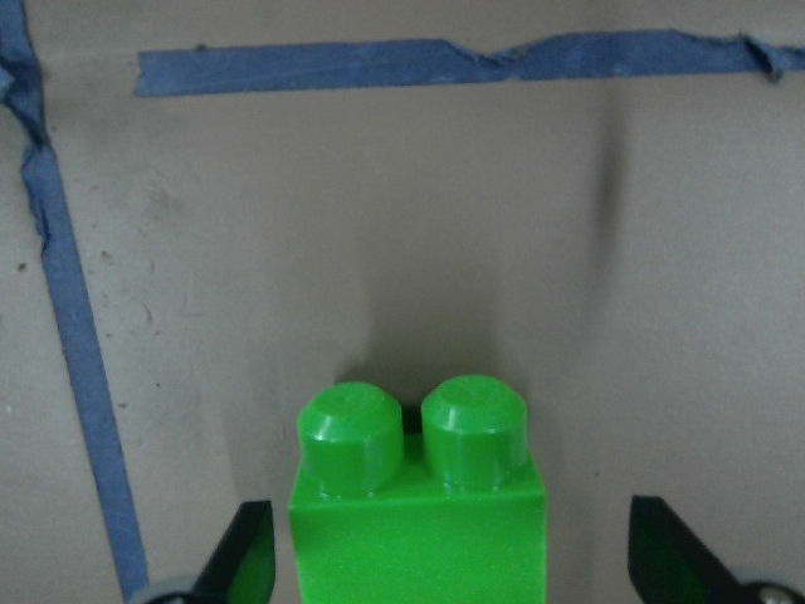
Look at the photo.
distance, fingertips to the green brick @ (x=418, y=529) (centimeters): 1.9
